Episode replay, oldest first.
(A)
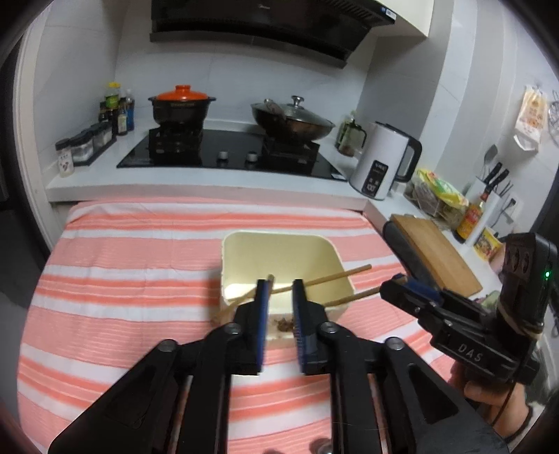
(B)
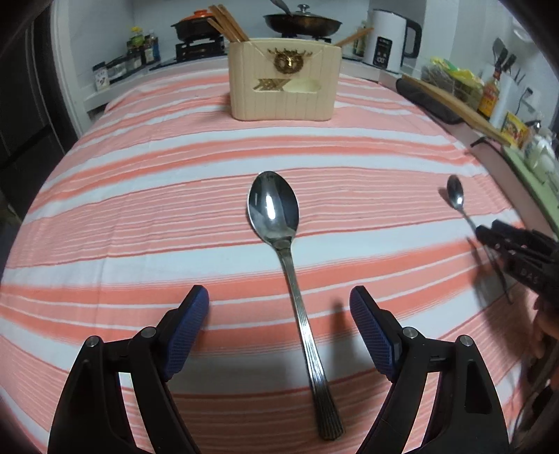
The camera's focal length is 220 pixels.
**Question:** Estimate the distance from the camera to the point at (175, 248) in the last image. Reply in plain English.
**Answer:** The depth of the point at (175, 248) in the last image is 6.2 inches.

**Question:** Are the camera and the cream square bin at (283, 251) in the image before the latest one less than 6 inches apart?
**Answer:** No.

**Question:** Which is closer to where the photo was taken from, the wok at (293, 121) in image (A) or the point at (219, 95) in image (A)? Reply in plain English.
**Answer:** Looking at the wok at (293, 121) in image (A) and the point at (219, 95) in image (A), what sits nearer the lens is the wok at (293, 121) in image (A).

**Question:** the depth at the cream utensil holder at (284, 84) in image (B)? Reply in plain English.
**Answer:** In camera coordinates, the cream utensil holder at (284, 84) in image (B) has a depth of 9.8 inches.

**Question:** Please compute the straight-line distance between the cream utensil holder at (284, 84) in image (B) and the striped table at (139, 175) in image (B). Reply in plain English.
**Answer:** The vector from the cream utensil holder at (284, 84) in image (B) to the striped table at (139, 175) in image (B) has a length of 8.8 inches.

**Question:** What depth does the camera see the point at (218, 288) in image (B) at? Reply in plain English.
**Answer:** The camera's distance to the point at (218, 288) in image (B) comes out to 5.6 inches.

